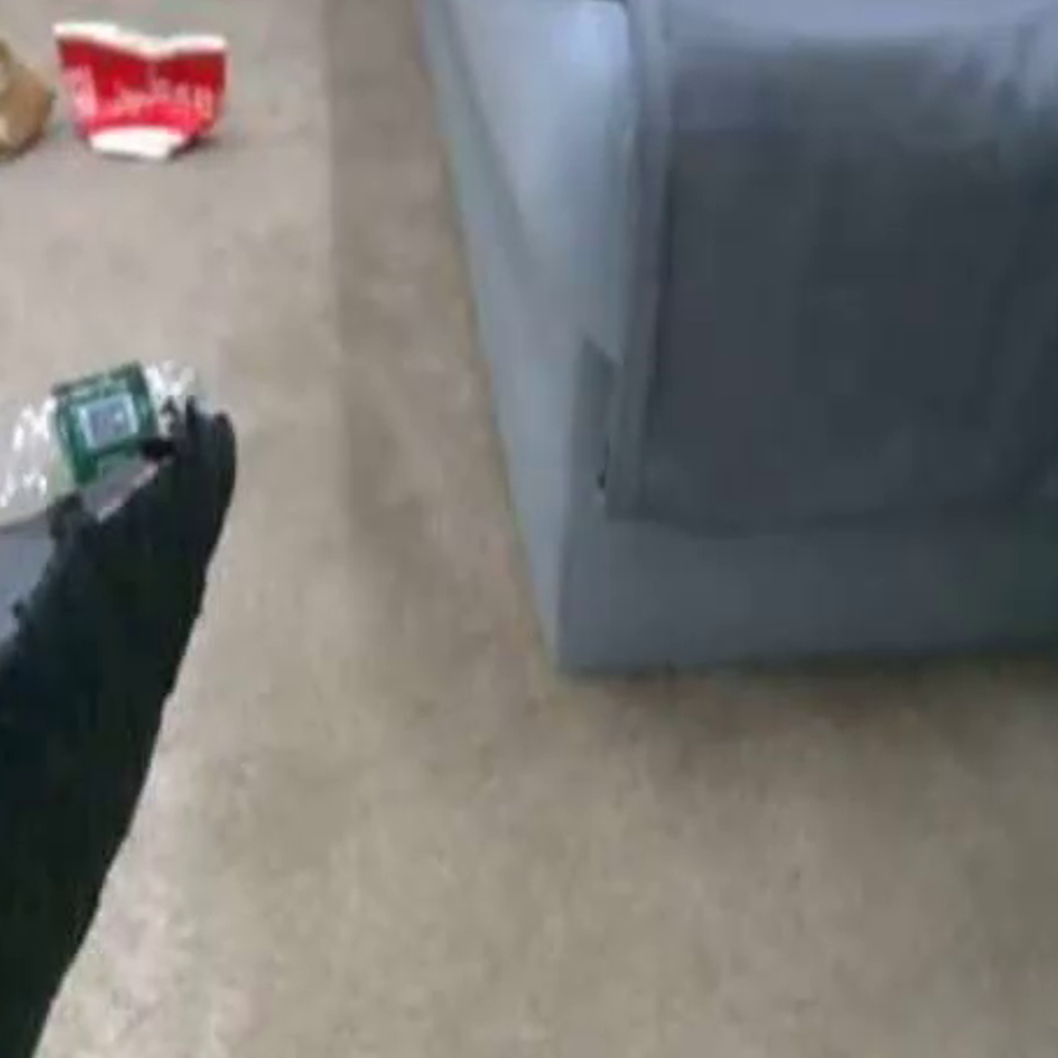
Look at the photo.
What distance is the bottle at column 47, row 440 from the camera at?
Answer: Estimated at 71.2 centimeters.
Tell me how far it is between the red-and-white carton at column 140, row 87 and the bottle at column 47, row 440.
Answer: That's roughly 49.7 centimeters.
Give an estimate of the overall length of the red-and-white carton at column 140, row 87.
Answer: About 15.5 centimeters.
